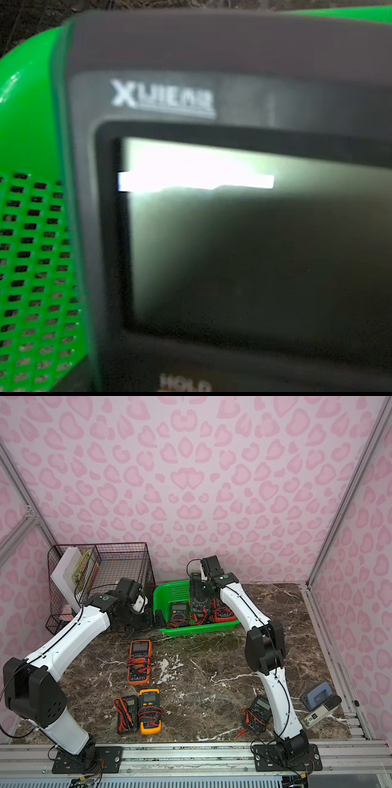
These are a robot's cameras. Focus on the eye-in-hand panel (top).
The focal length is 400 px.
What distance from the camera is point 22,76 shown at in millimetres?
221

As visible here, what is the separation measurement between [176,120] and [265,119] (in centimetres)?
1.2

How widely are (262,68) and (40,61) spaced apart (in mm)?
194

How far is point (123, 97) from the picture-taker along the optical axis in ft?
0.187

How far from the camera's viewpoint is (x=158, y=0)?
313 mm

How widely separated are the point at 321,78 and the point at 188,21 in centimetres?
2.0

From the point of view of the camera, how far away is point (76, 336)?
0.278m

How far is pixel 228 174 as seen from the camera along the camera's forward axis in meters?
0.056

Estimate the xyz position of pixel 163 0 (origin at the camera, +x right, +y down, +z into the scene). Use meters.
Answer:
(-0.024, -0.143, 0.311)

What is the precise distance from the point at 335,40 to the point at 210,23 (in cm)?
1.7

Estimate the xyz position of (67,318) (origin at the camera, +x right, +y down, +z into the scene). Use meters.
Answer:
(-0.072, 0.066, 0.274)

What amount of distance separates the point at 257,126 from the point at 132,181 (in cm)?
2.1

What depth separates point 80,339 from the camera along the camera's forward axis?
28.0 cm

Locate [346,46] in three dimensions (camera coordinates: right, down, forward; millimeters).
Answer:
(19, -18, 46)

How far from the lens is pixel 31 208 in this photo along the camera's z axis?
0.833 ft

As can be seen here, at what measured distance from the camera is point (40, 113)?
0.234 metres

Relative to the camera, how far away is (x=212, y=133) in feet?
0.178
